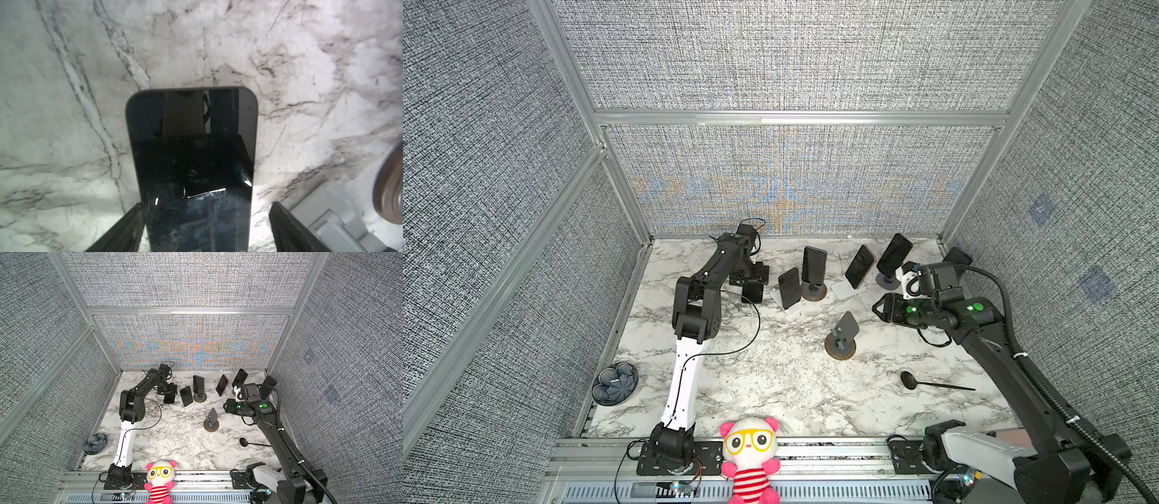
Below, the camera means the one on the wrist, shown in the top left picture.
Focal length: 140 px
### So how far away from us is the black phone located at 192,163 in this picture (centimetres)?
8.5 centimetres

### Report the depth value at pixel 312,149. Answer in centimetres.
10.5 centimetres

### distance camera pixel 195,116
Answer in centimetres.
7.8 centimetres

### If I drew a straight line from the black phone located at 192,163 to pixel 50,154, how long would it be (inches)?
3.0 inches

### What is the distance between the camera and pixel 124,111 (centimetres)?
8.0 centimetres

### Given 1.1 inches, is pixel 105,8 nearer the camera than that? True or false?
false

